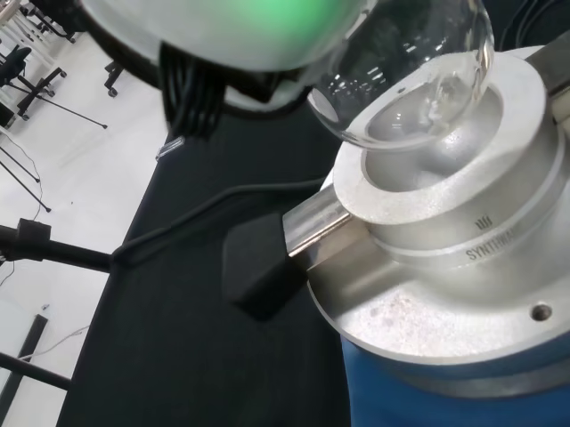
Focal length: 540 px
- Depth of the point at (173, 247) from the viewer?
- I'd estimate 50.2 cm.
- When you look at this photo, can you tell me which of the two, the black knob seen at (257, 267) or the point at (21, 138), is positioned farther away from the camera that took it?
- The point at (21, 138).
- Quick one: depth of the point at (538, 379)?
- That's 17.1 cm.
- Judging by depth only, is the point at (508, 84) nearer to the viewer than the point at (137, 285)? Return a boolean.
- true
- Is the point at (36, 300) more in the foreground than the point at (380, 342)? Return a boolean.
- false
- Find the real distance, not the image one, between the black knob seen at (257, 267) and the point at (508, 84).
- About 11.0 cm apart.
